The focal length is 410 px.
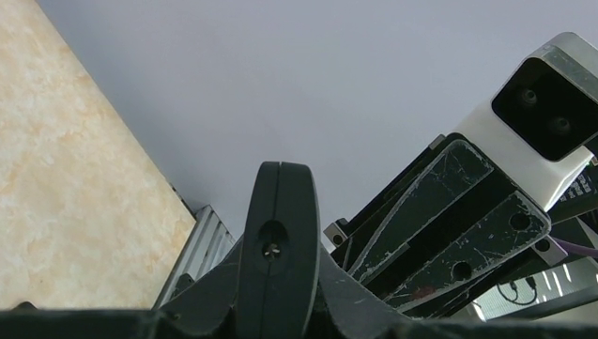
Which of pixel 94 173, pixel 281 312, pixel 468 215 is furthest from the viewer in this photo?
pixel 94 173

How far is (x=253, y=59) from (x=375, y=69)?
21.7 centimetres

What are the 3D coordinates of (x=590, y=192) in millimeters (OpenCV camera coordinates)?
(168, 13, 241)

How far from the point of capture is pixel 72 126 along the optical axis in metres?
0.579

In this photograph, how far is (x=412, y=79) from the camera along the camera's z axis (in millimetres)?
732

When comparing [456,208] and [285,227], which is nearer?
[285,227]

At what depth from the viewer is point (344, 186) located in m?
0.820

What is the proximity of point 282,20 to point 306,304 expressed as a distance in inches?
27.01

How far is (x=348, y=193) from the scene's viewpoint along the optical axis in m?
0.828

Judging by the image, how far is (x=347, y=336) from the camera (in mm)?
59

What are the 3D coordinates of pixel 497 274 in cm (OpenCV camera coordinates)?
(9.7, 5.2, 20.0)

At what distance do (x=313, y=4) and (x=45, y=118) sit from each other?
44.5 centimetres

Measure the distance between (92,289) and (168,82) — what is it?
1.328 ft

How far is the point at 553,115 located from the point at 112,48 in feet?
2.369

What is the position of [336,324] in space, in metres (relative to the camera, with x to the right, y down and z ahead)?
(0.006, 0.026, 0.068)

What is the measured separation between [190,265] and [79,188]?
0.238 metres

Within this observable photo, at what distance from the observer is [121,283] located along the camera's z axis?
526mm

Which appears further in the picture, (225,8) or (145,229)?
(225,8)

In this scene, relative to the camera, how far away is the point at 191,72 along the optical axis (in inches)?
28.87

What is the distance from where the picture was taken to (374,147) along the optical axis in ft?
2.576

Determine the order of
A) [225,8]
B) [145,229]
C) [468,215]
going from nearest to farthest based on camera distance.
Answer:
[468,215] → [145,229] → [225,8]

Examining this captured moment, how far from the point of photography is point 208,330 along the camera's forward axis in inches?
2.38
